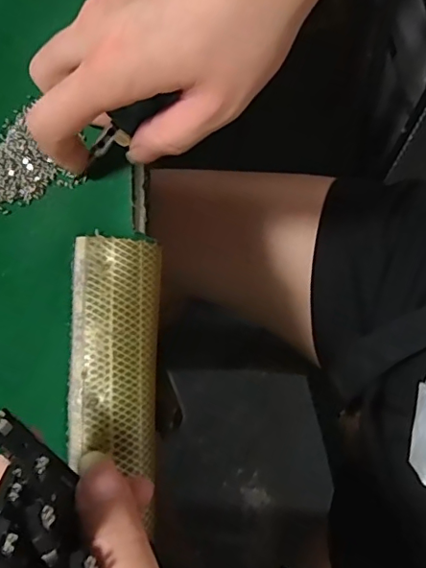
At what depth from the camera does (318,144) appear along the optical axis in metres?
1.48

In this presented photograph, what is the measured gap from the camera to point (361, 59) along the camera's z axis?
1.29 m

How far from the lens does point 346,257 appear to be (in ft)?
1.40

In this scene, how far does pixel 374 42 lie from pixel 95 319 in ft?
4.09

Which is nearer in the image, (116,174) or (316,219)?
(116,174)

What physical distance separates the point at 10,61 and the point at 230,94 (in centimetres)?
14.8

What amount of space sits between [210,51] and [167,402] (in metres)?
0.75

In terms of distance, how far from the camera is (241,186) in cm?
45.4

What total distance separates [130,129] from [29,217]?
0.07 metres

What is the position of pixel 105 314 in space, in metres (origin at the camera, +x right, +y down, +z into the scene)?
(-0.051, 0.013, 0.248)

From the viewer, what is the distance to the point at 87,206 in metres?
0.27

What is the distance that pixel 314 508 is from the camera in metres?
0.96

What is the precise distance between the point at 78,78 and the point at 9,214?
0.09 metres

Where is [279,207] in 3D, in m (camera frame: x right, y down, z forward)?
(0.054, -0.065, 0.442)

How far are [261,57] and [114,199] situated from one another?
103 millimetres

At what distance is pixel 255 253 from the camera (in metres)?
0.44

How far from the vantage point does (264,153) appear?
1492 mm

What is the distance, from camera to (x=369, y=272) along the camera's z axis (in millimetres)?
419

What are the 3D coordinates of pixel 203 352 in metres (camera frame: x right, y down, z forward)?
(-0.019, 0.123, 1.005)
